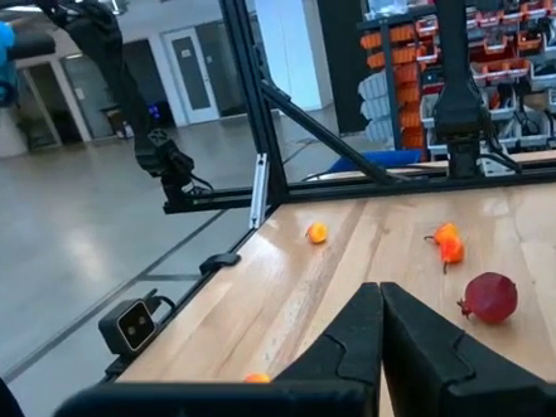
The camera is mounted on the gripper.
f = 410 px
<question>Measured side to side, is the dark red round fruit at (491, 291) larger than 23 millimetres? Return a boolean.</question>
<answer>true</answer>
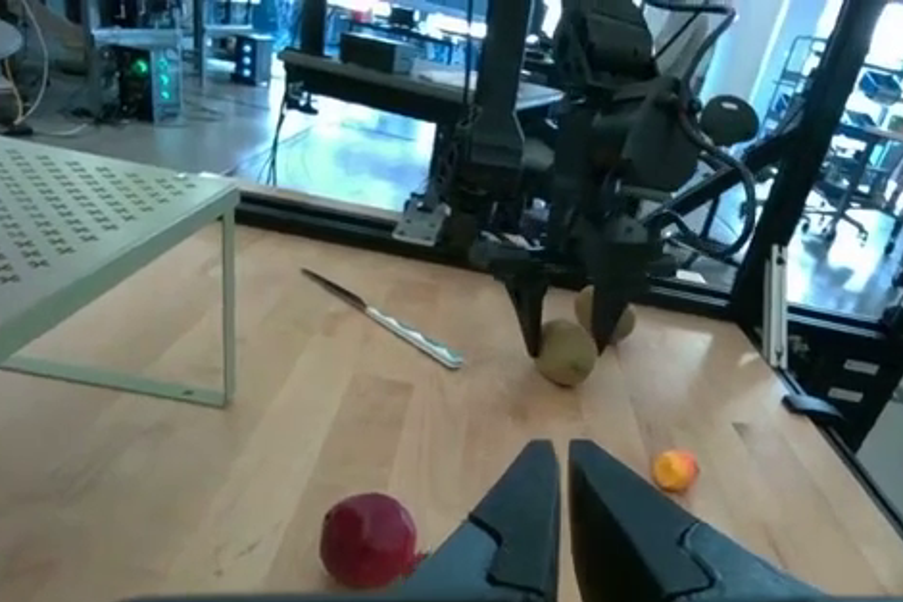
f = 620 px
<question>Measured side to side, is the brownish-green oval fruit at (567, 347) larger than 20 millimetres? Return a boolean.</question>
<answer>true</answer>
